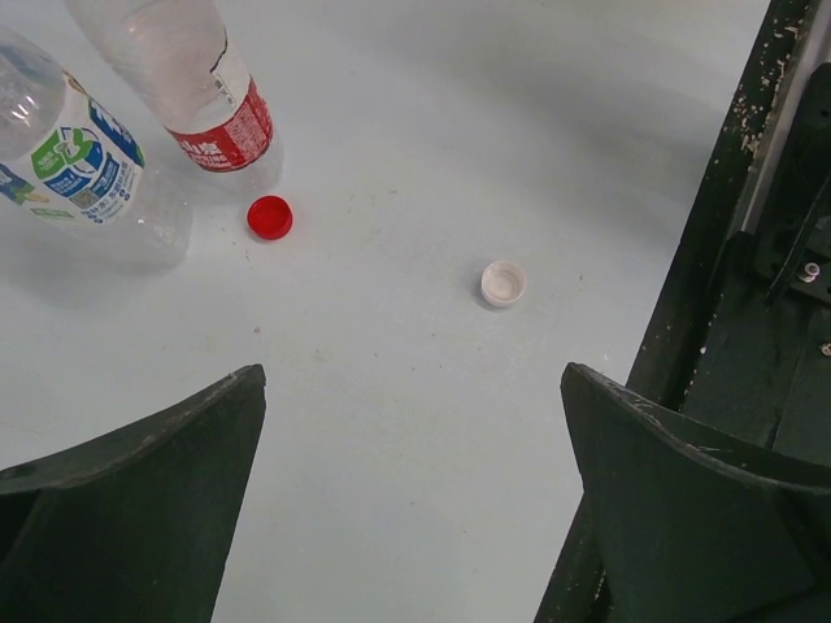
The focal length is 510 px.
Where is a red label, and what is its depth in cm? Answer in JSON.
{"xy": [234, 138], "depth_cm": 31.9}
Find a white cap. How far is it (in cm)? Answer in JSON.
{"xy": [503, 283], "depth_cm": 36.1}
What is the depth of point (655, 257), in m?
0.371
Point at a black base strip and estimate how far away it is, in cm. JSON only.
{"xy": [727, 326], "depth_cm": 35.1}
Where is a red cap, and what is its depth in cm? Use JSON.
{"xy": [270, 217], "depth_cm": 37.6}
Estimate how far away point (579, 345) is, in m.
0.354
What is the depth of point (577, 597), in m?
0.312
